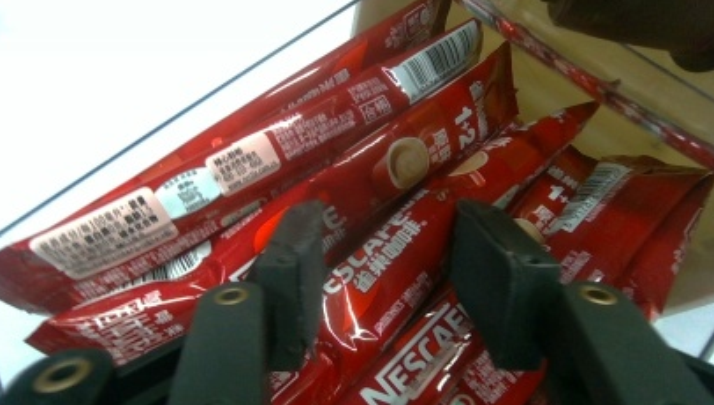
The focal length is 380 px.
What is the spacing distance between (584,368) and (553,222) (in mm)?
59

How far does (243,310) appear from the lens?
6.2 cm

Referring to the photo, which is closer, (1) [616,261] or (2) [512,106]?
(1) [616,261]

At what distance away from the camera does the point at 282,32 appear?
22.7 centimetres

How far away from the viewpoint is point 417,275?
0.095 meters

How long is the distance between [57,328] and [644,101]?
118 millimetres

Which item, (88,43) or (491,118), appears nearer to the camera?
(491,118)

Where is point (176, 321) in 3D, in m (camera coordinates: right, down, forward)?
(-0.035, 0.023, 0.073)

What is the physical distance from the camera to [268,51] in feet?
0.709

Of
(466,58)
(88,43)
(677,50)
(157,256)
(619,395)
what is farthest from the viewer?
(88,43)

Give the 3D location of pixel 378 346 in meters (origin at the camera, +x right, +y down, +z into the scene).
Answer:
(0.005, 0.035, 0.092)

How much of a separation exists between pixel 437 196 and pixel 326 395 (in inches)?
2.18

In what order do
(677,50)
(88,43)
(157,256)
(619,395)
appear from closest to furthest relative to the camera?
(619,395)
(677,50)
(157,256)
(88,43)

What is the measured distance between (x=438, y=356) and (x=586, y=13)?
77 millimetres

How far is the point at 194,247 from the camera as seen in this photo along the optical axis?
0.293ft

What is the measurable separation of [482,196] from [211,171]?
0.067 meters

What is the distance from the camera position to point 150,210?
88 millimetres

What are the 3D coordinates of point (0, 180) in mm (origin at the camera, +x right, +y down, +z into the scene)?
(-144, -9, 152)

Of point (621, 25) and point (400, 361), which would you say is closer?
point (621, 25)

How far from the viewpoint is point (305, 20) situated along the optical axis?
23.6cm

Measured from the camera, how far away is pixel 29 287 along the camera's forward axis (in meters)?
0.081

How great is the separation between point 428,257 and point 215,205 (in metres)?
0.053

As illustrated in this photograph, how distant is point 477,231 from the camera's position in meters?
0.080
